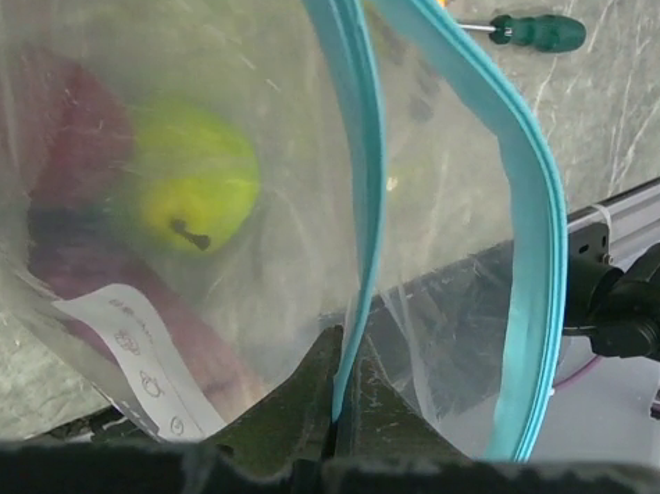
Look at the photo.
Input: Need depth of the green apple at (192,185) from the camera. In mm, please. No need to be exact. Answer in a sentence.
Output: As far as I can tell, the green apple at (192,185) is 297 mm from the camera.
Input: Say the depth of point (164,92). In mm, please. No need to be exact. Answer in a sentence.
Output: The z-distance from the camera to point (164,92) is 291 mm.
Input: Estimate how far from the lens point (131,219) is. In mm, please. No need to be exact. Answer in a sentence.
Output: Measured from the camera, point (131,219) is 294 mm away.
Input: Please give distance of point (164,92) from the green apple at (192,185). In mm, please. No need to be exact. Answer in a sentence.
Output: Taking depth into account, point (164,92) and the green apple at (192,185) are 45 mm apart.
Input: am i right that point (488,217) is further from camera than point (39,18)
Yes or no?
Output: yes
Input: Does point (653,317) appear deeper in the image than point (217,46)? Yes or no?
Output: yes
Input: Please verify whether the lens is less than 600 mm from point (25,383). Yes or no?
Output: yes
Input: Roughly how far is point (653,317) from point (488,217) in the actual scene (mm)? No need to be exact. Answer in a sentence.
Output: The real-world distance between point (653,317) and point (488,217) is approximately 139 mm.
